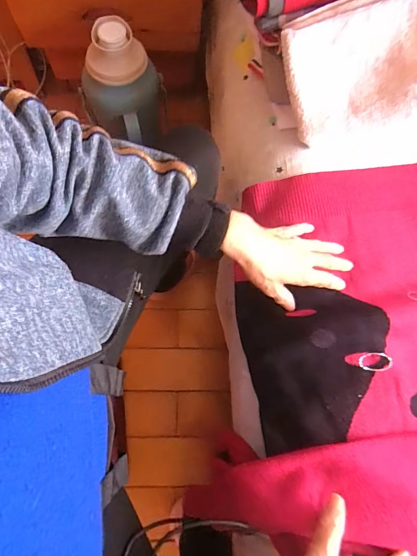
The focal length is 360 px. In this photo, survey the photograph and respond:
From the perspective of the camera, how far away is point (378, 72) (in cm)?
45.5

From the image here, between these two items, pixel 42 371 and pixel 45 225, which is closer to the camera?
pixel 42 371

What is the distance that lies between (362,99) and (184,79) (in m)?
0.507

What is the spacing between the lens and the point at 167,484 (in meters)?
0.765

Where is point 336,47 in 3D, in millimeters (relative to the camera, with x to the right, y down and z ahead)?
(161, -293, 441)

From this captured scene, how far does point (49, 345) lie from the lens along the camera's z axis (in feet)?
0.787

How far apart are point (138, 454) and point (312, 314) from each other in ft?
1.721

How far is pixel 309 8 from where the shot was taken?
1.452ft

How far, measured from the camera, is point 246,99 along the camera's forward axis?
0.607 meters

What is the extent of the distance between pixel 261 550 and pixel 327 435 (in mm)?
168

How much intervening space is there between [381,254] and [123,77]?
52.3 centimetres

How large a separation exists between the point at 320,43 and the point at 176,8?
0.345 meters

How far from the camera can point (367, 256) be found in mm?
498

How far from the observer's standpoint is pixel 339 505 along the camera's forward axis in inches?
15.44

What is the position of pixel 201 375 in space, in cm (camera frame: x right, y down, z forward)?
(-1.9, 21.3, 82.3)

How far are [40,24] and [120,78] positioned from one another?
0.212 meters

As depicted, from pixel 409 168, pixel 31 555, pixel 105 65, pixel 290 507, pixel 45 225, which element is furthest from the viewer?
pixel 105 65

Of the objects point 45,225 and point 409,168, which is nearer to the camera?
point 45,225

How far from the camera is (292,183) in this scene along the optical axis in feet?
1.681

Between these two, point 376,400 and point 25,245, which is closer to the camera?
point 25,245

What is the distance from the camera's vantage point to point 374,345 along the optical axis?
0.449 metres

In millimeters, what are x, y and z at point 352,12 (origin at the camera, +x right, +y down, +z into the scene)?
(174, -324, 423)

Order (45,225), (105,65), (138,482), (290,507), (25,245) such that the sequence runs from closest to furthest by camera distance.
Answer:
(25,245) → (45,225) → (290,507) → (105,65) → (138,482)
